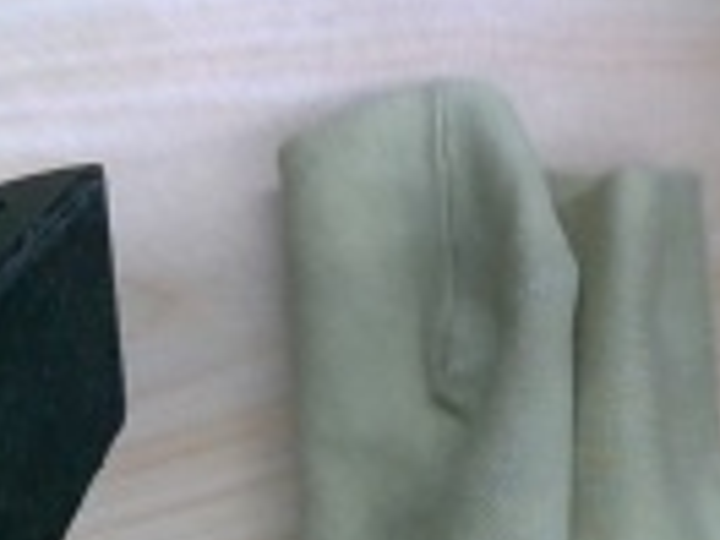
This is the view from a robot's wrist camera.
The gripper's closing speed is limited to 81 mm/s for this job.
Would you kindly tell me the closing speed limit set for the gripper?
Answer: The gripper's closing speed limit is 81 mm/s.
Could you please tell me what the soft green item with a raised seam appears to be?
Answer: A piece of folded fabric
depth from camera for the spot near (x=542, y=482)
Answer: 15.3 centimetres.
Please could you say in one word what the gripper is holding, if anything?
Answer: Nothing
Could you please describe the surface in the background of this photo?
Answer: It is a pale surface with a wood-like grain.
